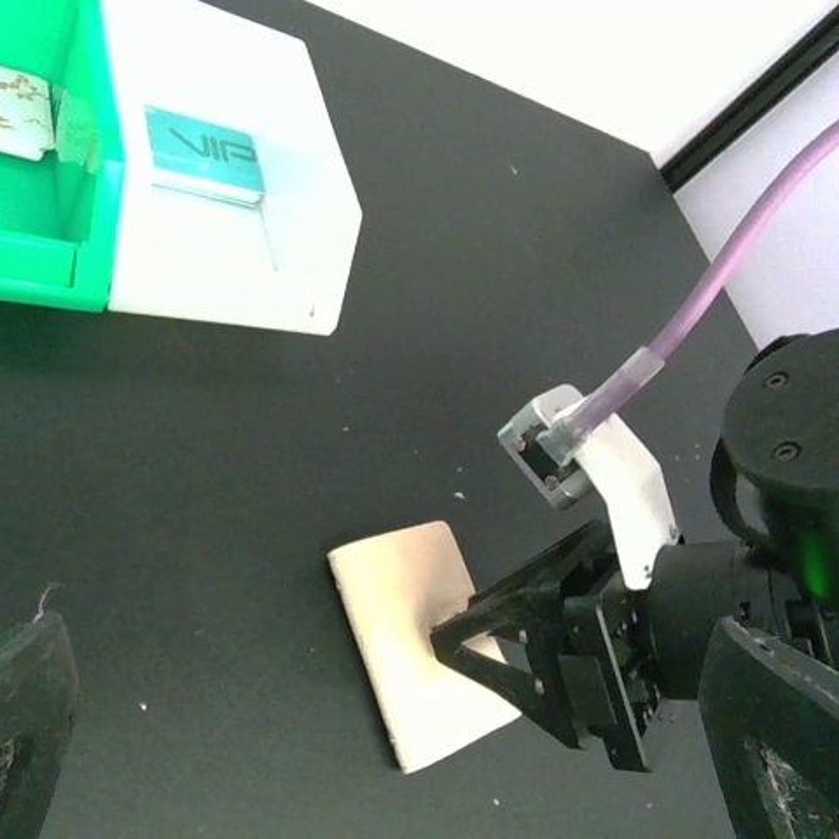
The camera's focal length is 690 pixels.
**Relative to the teal credit card @ (203, 158), is a leftward gripper move in the camera view a move away from or toward it?
(A) away from (B) toward**
(B) toward

**To get rid of the teal credit card @ (203, 158) with a single half-width crop, which side should I cut away, left or right?
(A) right (B) left**
(B) left

